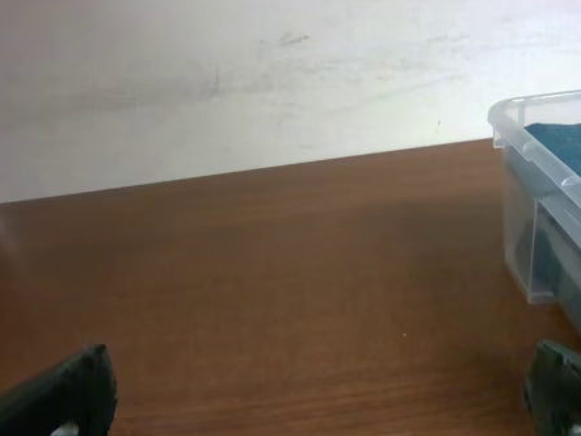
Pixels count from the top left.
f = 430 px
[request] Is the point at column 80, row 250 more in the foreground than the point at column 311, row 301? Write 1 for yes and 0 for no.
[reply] 0
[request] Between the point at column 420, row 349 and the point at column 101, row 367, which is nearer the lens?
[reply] point at column 101, row 367
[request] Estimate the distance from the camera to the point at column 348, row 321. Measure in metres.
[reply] 0.342
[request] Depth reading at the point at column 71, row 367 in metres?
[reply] 0.084
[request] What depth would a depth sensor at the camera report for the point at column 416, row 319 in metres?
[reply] 0.328
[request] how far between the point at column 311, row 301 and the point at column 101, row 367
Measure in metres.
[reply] 0.286
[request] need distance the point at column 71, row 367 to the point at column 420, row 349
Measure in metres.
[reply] 0.266
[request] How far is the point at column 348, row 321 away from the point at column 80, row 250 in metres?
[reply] 0.355
